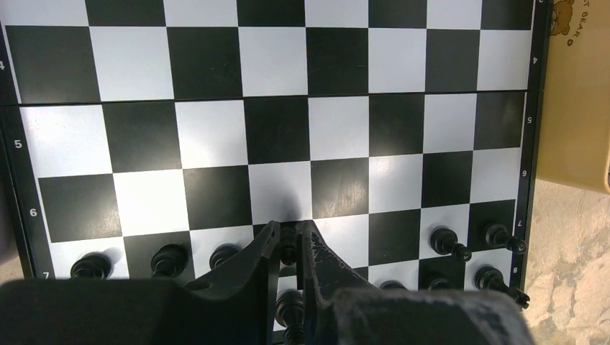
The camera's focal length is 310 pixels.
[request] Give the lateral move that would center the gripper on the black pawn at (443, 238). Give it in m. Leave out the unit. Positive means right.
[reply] 0.084
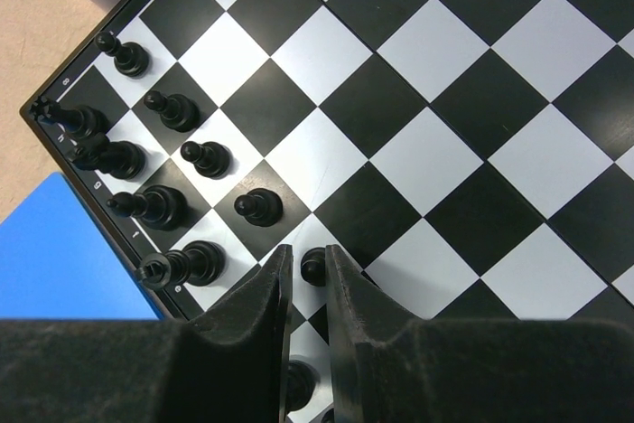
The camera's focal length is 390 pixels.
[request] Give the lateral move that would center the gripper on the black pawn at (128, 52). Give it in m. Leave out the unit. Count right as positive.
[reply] -0.081
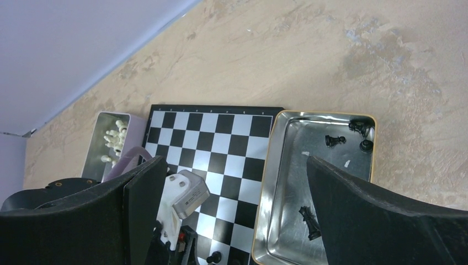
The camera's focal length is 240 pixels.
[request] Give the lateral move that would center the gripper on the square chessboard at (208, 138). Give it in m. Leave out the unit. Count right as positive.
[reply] -0.047
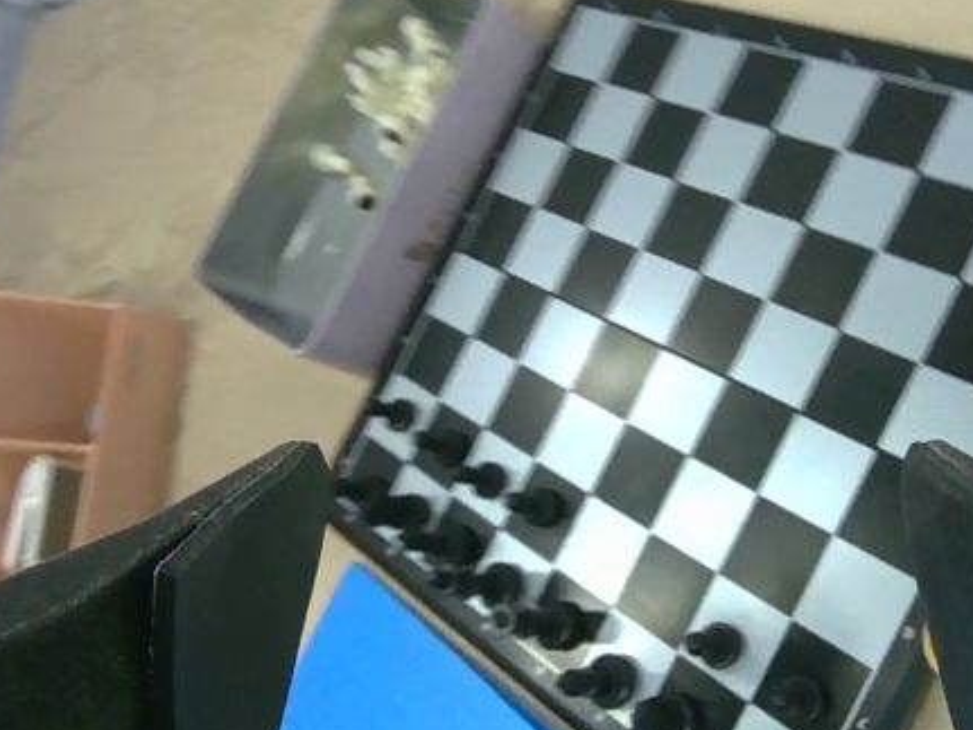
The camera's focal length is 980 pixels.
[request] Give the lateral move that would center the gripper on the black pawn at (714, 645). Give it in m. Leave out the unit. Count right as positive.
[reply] 0.032
